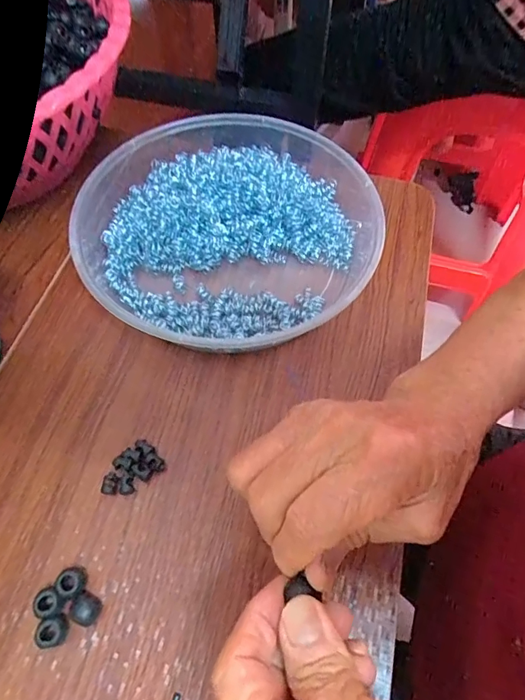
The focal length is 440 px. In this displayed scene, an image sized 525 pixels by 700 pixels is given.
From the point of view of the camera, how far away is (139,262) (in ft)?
1.133

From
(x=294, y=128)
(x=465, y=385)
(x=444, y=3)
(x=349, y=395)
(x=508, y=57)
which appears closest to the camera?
(x=465, y=385)

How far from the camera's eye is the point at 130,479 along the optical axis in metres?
0.269

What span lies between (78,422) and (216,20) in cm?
48.3

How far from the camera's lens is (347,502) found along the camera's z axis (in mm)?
160

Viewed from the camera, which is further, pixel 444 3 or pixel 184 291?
pixel 444 3

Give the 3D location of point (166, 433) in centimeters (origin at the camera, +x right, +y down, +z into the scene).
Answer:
(-6.4, 5.6, 29.1)

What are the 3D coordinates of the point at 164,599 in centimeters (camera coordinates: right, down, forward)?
(-5.4, 13.9, 24.4)

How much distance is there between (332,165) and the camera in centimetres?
37.2

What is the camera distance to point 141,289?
33.8 cm

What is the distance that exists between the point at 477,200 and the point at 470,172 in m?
0.083

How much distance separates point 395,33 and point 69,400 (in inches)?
22.14

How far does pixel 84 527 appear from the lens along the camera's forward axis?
0.264m

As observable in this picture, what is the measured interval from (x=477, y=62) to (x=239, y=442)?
581 millimetres

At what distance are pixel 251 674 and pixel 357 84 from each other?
0.740 meters

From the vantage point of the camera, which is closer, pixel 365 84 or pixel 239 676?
pixel 239 676

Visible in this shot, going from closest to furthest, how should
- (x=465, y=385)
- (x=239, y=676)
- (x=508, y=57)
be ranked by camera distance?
(x=239, y=676), (x=465, y=385), (x=508, y=57)

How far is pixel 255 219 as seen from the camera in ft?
1.142

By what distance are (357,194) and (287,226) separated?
62 millimetres

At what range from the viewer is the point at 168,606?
0.242m

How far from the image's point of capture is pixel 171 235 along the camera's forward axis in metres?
0.347

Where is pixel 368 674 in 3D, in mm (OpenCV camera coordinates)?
(41, 125, 168)
